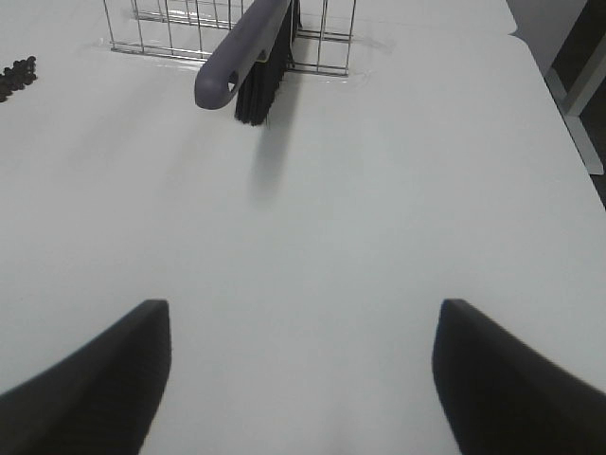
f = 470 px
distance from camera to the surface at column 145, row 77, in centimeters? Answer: About 56.7 cm
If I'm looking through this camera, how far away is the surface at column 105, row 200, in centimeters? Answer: About 44.0 cm
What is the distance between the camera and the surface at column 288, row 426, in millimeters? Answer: About 321 mm
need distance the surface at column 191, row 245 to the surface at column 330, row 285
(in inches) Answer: About 5.0 in
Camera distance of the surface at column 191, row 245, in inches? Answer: About 16.3 in
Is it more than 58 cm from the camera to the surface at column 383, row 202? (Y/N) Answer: N
